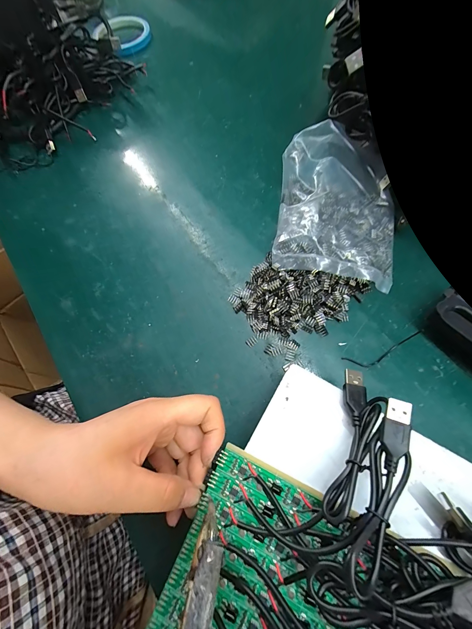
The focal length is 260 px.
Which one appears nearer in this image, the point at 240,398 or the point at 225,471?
the point at 225,471

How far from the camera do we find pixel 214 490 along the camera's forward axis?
0.17 metres

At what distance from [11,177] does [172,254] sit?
0.779 ft

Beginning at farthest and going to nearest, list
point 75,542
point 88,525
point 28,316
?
point 28,316
point 88,525
point 75,542

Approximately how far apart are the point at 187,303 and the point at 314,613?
0.758 ft

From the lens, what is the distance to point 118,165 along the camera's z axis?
318 mm

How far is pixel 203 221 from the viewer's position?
0.952 feet

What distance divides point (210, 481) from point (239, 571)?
50 mm

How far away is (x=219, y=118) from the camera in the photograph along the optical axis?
345 mm

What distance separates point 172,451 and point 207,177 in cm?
29.2

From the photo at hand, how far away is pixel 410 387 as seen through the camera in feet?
0.71

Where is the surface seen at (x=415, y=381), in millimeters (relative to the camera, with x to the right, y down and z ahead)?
(153, 58, 219)

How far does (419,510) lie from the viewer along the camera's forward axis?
0.522ft

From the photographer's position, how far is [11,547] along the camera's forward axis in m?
0.14

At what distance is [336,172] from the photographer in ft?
0.91

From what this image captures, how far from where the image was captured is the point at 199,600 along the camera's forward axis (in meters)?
0.12

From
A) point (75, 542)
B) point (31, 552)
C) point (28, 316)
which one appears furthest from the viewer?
point (28, 316)

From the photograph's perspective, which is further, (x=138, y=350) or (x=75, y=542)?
(x=138, y=350)

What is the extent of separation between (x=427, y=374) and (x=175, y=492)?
8.62 inches

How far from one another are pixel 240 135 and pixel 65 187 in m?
0.23

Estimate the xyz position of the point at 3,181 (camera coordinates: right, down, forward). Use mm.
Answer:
(-284, -163, 312)

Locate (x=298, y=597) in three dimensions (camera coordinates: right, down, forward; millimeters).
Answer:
(36, 164, 147)

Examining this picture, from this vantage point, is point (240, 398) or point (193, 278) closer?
point (240, 398)
